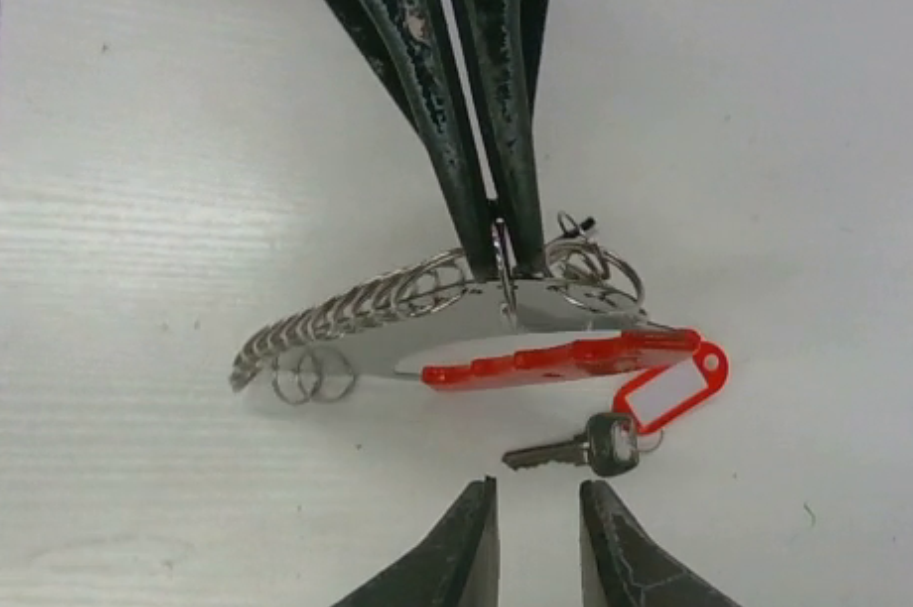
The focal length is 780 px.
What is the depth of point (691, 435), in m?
0.305
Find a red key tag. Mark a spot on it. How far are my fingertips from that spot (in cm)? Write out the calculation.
Where the fingertips would meet: pixel (540, 495), depth ~ 14.9 cm
Red key tag: pixel (665, 393), depth ~ 30.3 cm
Forward = object depth - fingertip depth = 30.3 - 14.9 = 15.4 cm
Right of the fingertips ~ 4.7 cm
Down from the fingertips ~ -2.2 cm
Total distance = sqrt(forward**2 + right**2 + down**2) = sqrt(15.4**2 + 4.7**2 + (-2.2)**2) = 16.3 cm
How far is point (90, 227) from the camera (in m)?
0.259
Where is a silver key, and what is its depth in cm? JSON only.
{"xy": [604, 449], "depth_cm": 29.4}
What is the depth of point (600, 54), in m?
0.308
